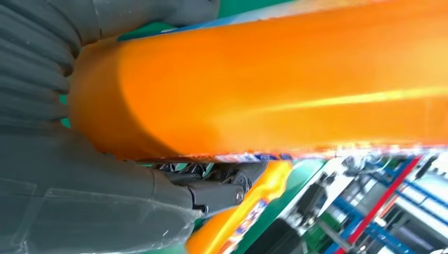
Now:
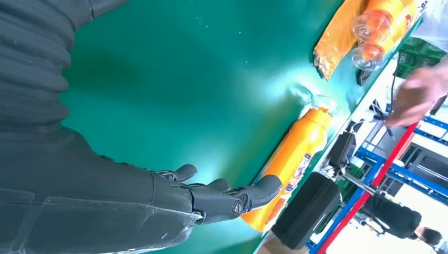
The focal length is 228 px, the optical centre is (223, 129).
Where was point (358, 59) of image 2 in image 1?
hidden
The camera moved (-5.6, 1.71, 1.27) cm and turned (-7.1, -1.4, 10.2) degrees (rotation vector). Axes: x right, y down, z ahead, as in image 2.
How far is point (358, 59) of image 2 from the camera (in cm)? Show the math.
Match in image 1: hidden, so can't triangulate
Estimated depth ≈ 46.5 cm
